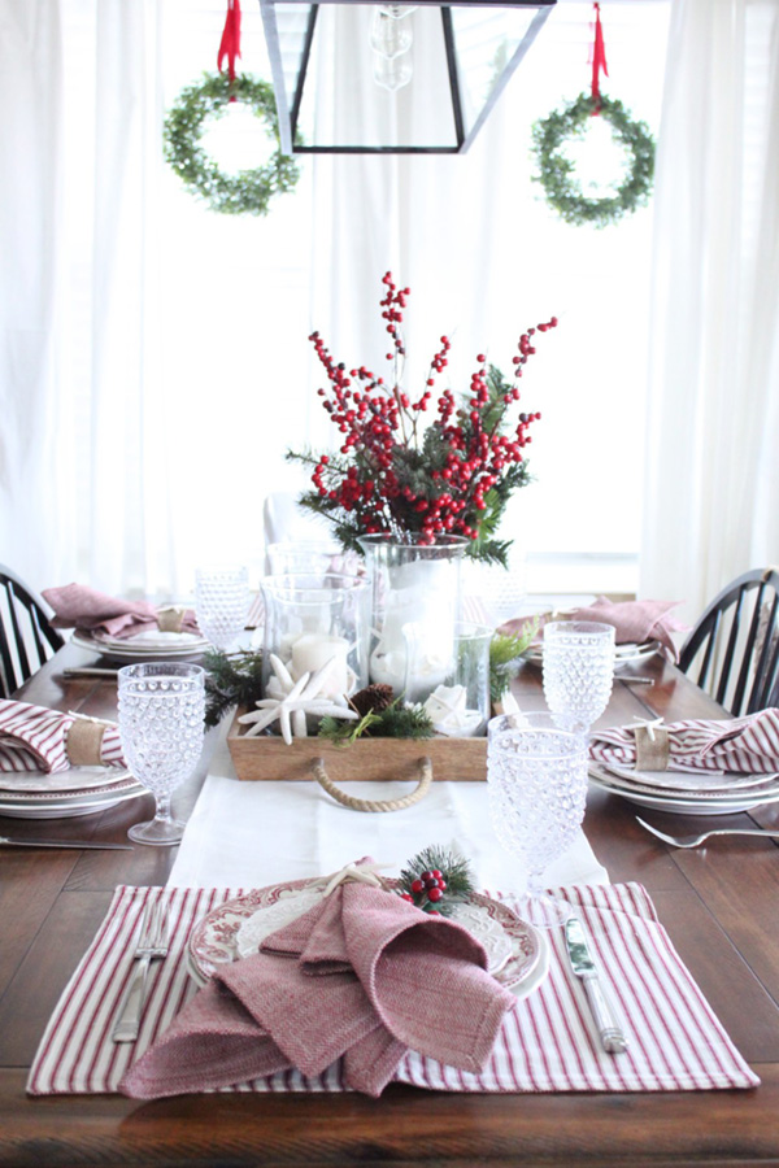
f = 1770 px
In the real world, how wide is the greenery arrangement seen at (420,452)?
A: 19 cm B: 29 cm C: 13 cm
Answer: B
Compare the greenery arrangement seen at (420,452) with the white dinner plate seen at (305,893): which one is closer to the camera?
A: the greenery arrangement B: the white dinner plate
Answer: B
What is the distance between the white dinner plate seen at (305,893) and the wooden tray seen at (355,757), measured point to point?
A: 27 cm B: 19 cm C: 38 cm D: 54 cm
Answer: C
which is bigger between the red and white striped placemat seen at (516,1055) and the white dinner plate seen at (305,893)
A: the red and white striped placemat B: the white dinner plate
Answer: A
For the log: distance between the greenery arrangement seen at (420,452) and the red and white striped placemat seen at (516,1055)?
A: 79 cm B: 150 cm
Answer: A
